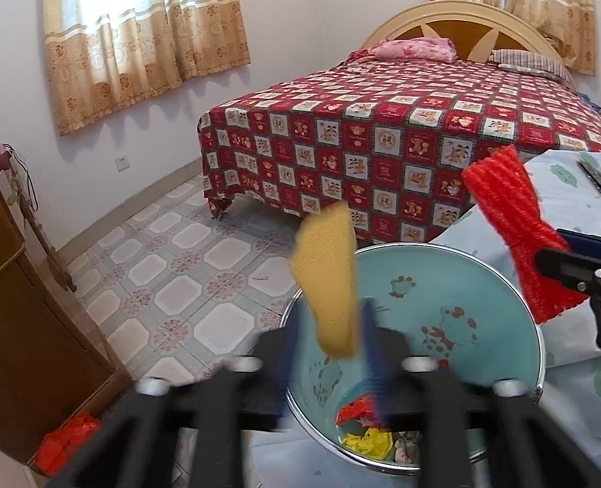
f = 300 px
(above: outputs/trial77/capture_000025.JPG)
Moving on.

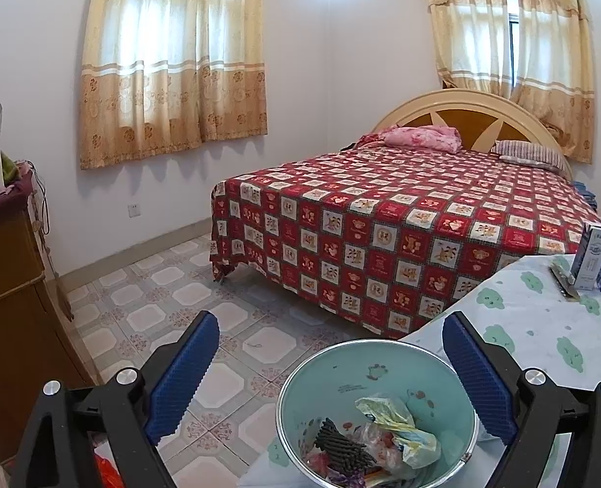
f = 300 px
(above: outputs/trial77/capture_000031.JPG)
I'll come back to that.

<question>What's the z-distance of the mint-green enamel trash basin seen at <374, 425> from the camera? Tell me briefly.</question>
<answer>Depth: 35.0 centimeters.</answer>
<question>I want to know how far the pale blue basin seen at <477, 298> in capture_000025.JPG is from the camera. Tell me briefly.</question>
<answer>Close to 26.9 centimeters.</answer>
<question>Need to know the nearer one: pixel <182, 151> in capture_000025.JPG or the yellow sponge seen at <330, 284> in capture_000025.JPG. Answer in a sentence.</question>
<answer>The yellow sponge seen at <330, 284> in capture_000025.JPG is closest.</answer>
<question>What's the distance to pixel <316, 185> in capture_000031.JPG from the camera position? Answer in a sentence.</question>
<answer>Its depth is about 115.7 centimeters.</answer>
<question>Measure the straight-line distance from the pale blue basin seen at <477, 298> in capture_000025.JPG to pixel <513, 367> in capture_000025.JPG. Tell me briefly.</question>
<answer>Somewhere around 8.7 centimeters.</answer>
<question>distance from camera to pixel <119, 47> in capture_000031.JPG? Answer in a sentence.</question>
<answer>Its depth is about 130.8 centimeters.</answer>
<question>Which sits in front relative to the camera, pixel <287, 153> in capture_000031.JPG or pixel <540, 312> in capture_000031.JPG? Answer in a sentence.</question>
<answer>That's pixel <540, 312> in capture_000031.JPG.</answer>
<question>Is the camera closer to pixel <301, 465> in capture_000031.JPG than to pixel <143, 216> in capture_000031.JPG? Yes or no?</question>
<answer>Yes.</answer>
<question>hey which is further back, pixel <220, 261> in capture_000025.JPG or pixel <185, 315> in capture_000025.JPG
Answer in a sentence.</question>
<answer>Pixel <220, 261> in capture_000025.JPG is further.</answer>
